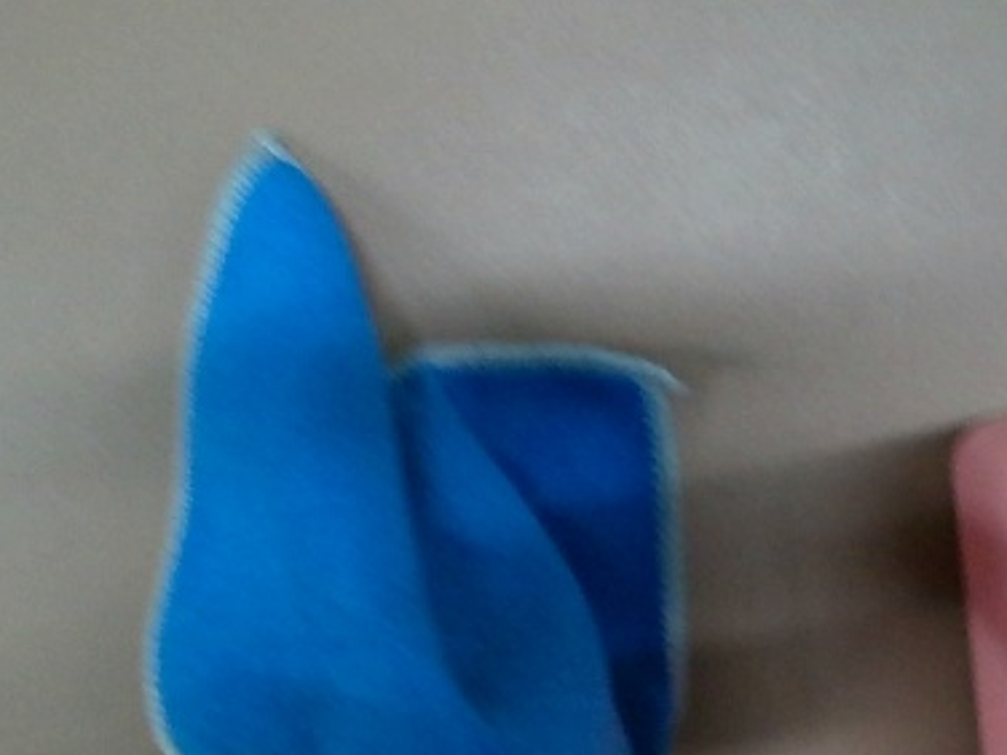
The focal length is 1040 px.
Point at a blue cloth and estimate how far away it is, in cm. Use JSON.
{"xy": [416, 614], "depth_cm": 25.2}
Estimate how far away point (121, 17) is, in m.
0.25
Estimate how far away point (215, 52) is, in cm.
25.3
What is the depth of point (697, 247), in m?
0.26
